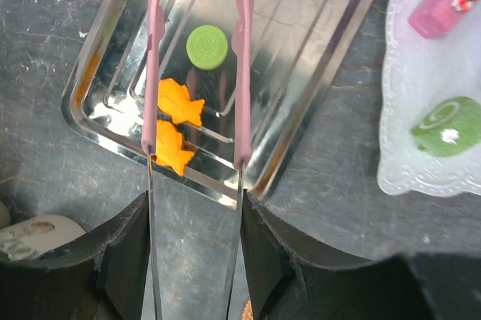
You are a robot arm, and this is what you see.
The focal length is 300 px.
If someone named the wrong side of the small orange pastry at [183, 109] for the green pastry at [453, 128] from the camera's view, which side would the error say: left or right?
left
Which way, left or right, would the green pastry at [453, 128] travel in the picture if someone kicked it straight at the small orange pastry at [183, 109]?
left
